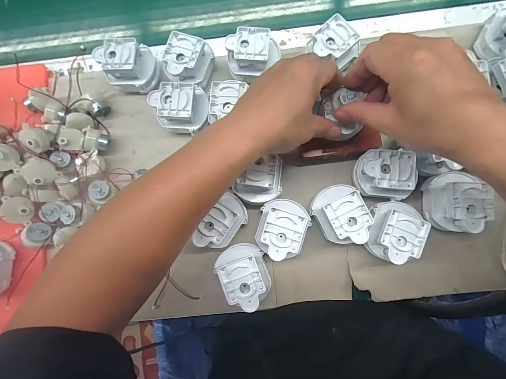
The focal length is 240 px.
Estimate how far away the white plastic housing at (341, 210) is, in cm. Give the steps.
Endpoints: (310, 214), (371, 214)
Physical span ≈ 7.5 cm
Span in pixels = 371 - 310 = 61 px
Distance from the camera = focal length × physical span / span in pixels = 240 × 7.5 / 61 = 29.5 cm
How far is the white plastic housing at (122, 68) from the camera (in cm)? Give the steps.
Endpoints: (93, 59), (156, 59)
Physical span ≈ 8.5 cm
Span in pixels = 156 - 93 = 63 px
Distance from the camera = focal length × physical span / span in pixels = 240 × 8.5 / 63 = 32.4 cm
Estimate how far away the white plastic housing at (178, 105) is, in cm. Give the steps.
Endpoints: (147, 103), (209, 103)
Physical span ≈ 8.1 cm
Span in pixels = 209 - 147 = 62 px
Distance from the camera = focal length × physical span / span in pixels = 240 × 8.1 / 62 = 31.4 cm
